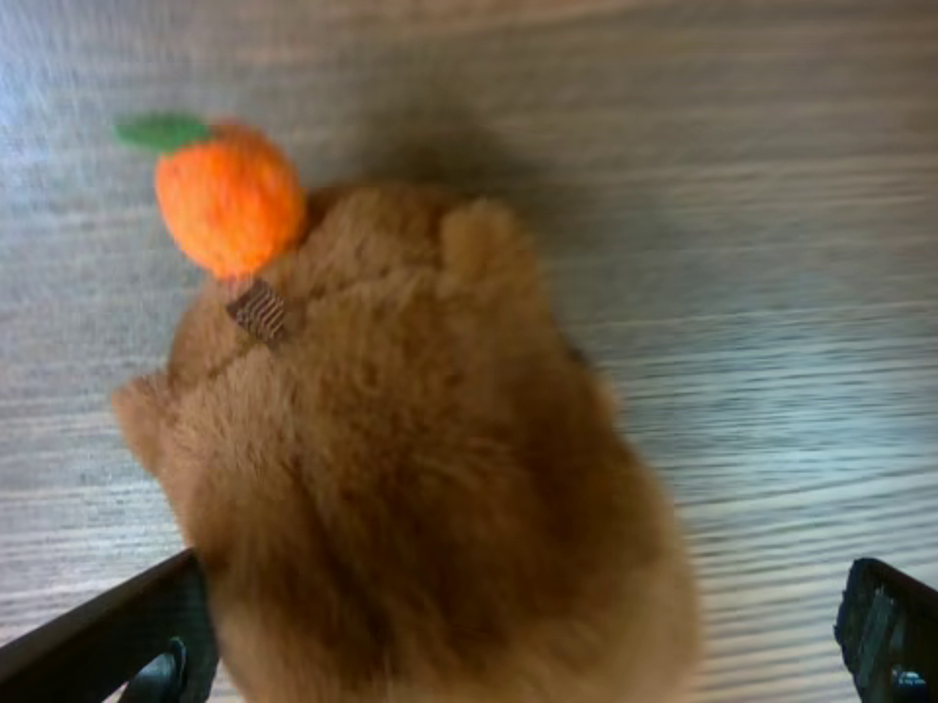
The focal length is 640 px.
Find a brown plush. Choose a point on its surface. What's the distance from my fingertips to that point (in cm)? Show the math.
Where the fingertips would meet: at (541, 582), depth ≈ 9.5 cm
Brown plush: at (417, 498), depth ≈ 8.5 cm
Ahead = object depth - fingertip depth = 8.5 - 9.5 = -1.0 cm
Right of the fingertips ≈ -1.7 cm
Down from the fingertips ≈ -1.5 cm
Total distance = √(ahead² + right² + down²) = √((-1.0)² + (-1.7)² + (-1.5)²) = 2.5 cm
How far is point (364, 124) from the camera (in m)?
0.129
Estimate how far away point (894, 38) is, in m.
0.132
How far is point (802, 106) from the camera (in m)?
0.136
